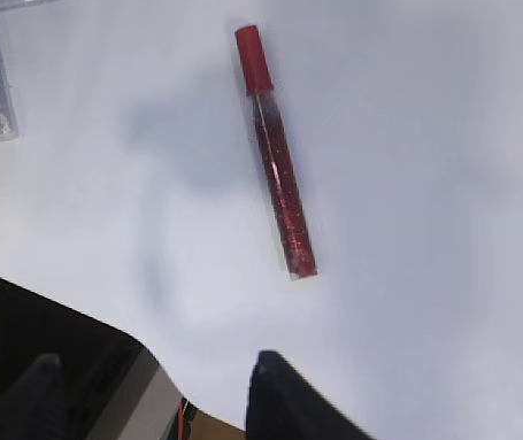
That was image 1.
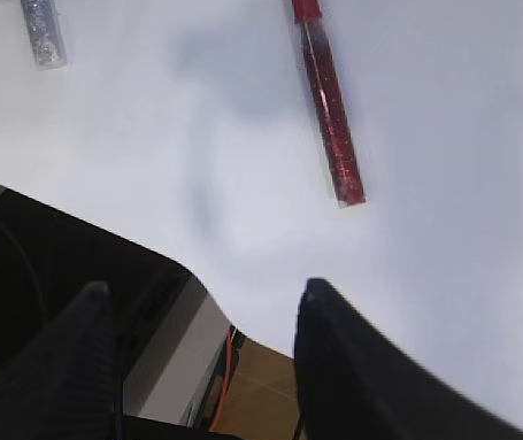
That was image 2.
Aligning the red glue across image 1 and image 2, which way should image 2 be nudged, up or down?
down
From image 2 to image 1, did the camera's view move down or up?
up
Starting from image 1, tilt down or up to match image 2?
down
